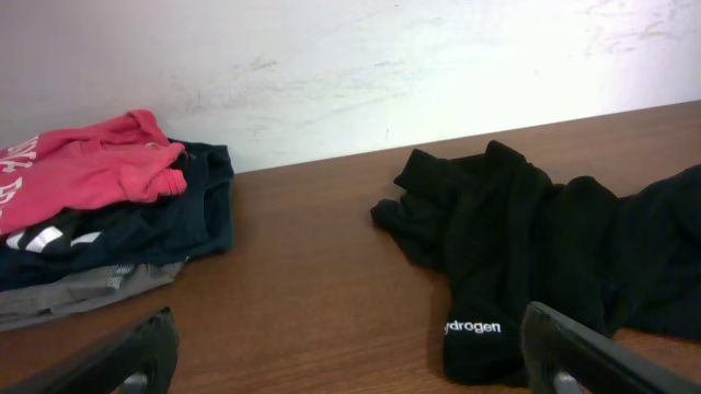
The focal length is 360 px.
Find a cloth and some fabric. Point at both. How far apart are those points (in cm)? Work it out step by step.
Cloth: at (91, 289), depth ~ 34.8 cm
Fabric: at (529, 240), depth ~ 35.7 cm
Offset in the image plane ~ 43.9 cm
Depth offset = 35.7 - 34.8 = 0.9 cm
Distance = sqrt(offset in the image plane**2 + depth offset**2) = sqrt(43.9**2 + 0.9**2) = 43.9 cm
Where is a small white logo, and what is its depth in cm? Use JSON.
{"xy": [478, 327], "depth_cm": 28.2}
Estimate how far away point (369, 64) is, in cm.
56.4
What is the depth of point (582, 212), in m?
0.357
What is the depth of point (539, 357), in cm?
8.7
